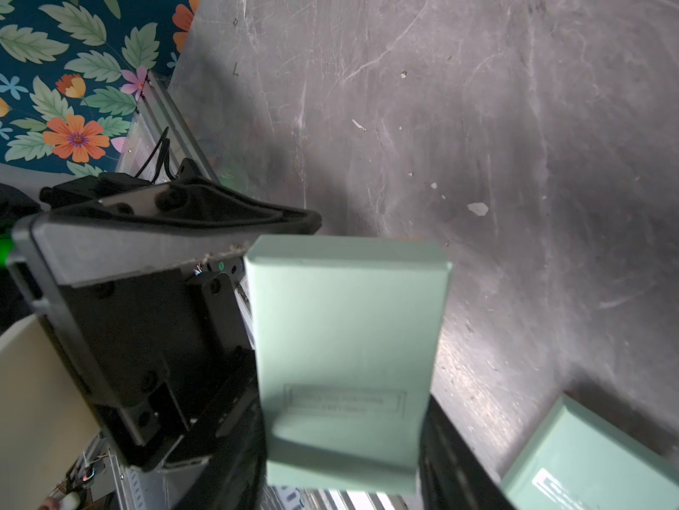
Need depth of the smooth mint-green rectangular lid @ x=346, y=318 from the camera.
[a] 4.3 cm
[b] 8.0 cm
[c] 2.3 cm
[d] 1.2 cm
[b] 8.0 cm
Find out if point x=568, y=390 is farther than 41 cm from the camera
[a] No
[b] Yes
[a] No
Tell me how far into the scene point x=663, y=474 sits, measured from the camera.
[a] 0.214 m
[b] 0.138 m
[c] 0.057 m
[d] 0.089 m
[b] 0.138 m
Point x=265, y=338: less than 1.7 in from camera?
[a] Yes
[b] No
[b] No
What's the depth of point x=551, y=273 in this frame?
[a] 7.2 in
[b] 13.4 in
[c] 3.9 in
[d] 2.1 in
[a] 7.2 in
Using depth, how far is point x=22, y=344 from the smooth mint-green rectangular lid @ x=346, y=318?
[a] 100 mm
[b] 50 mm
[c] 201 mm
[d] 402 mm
[a] 100 mm
